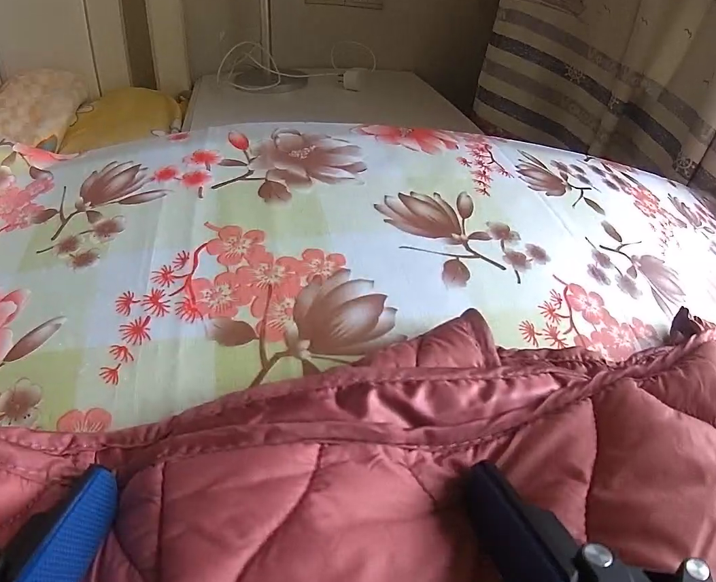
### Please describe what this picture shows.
A quilted, dusty-pink padded item lies on a floral-patterned surface in front of the gripper, with a pale tabletop holding a white cable, yellow fabric items and a striped curtain in the background.

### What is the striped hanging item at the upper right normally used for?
A curtain is normally used to cover a window and block light or provide privacy.

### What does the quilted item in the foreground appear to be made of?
It appears to be made of a smooth, slightly shiny synthetic fabric with padding inside.

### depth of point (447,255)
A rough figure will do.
~22 centimeters

